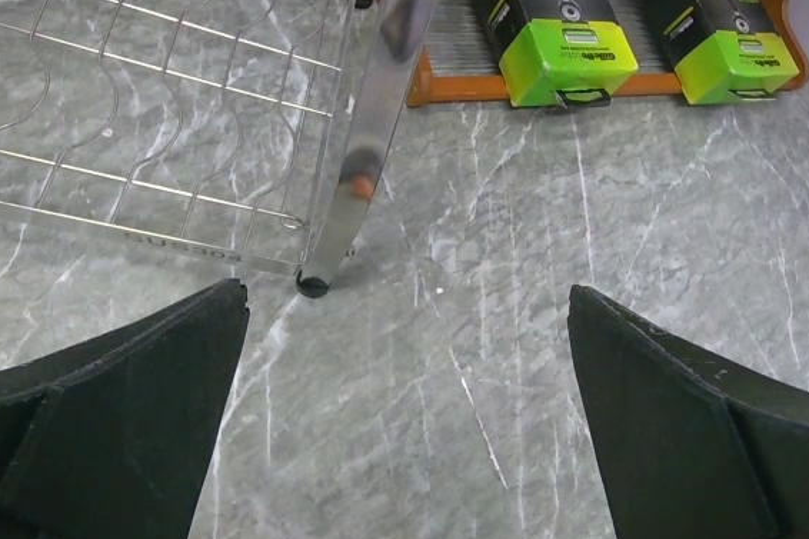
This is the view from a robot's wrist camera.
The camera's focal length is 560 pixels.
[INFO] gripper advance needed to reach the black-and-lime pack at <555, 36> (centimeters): 32.5
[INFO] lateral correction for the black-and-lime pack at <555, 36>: right
